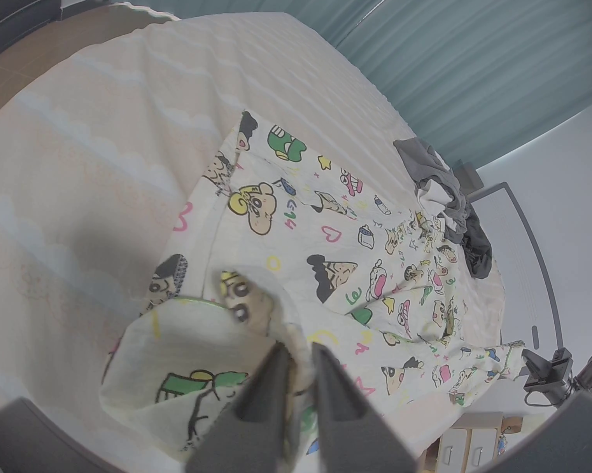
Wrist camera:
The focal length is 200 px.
Question: Give me the range from the camera to the spot at (438, 402).
A) 209 millimeters
B) 130 millimeters
Answer: A

Question: Which is the more distant of the spot at (415, 348) and the spot at (351, 119)?
A) the spot at (351, 119)
B) the spot at (415, 348)
Answer: A

Question: Does the camera see the spot at (391, 94) from a shorter distance than the spot at (420, 166)?
A) No
B) Yes
Answer: A

Question: i need the depth for the spot at (322, 243)
A) 300 millimeters
B) 502 millimeters
C) 179 millimeters
Answer: C

Question: How far back from the lens is the spot at (461, 135)?
A) 141 millimeters
B) 605 millimeters
C) 292 millimeters
D) 1254 millimeters
Answer: D

Question: From the spot at (351, 119), how far is the spot at (391, 94)?
A) 1177 millimeters
B) 1737 millimeters
Answer: A

Question: Determine the distance from the spot at (415, 348) to the spot at (461, 135).
A) 4092 millimeters
B) 1910 millimeters
C) 18787 millimeters
D) 8768 millimeters
Answer: B

